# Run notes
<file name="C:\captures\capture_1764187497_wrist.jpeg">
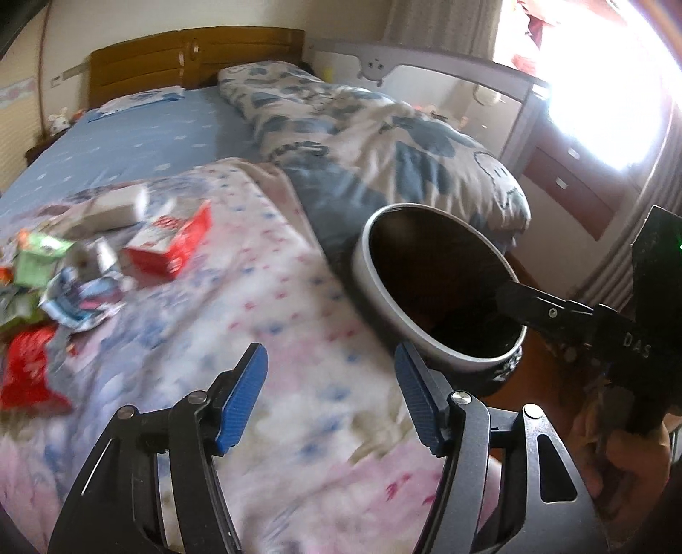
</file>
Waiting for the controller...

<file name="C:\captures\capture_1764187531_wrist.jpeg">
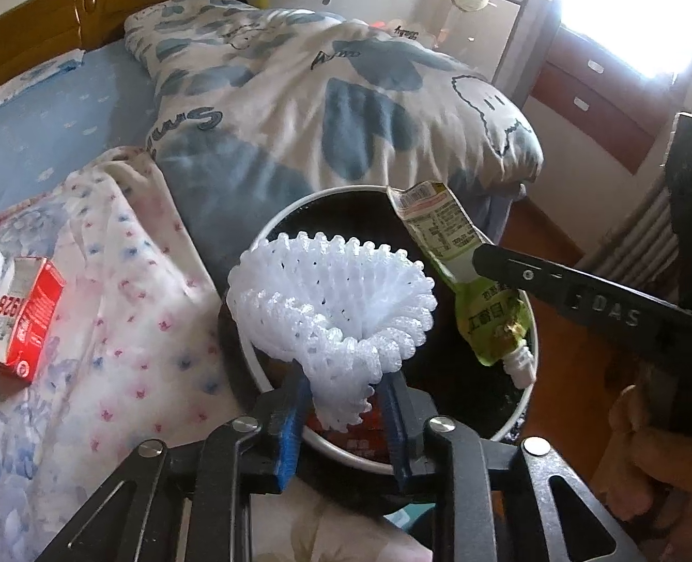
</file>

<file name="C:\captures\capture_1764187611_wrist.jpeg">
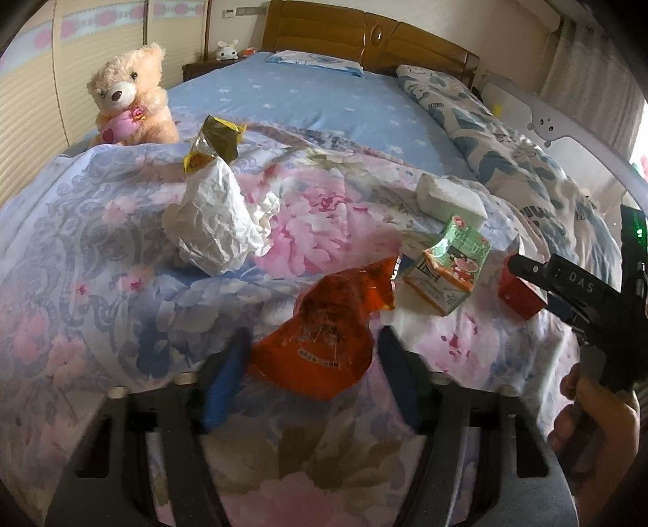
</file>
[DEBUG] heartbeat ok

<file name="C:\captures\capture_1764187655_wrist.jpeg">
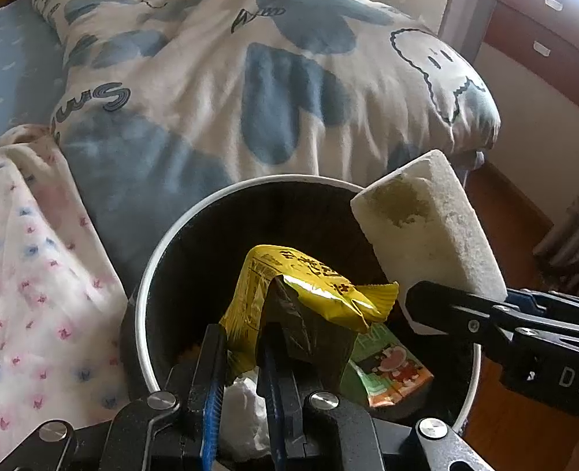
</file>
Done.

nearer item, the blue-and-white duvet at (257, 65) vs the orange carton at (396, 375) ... The orange carton.
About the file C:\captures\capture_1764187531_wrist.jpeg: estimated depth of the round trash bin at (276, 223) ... 19.7 centimeters.
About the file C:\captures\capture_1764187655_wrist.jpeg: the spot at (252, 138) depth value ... 28.9 centimeters.
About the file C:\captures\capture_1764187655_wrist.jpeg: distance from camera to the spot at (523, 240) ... 122.4 centimeters.
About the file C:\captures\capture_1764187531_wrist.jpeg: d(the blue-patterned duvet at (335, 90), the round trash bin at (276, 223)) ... 23.6 centimeters.
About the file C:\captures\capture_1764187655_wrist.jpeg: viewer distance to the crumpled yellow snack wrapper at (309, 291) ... 9.4 centimeters.
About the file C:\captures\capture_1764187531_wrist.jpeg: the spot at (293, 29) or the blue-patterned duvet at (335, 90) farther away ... The spot at (293, 29).
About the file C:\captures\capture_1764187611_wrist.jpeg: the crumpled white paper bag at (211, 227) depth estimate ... 13.5 centimeters.
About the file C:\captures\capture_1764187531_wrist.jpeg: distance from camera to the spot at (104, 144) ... 43.4 centimeters.
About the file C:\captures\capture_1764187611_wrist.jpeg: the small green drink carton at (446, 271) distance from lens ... 15.6 centimeters.
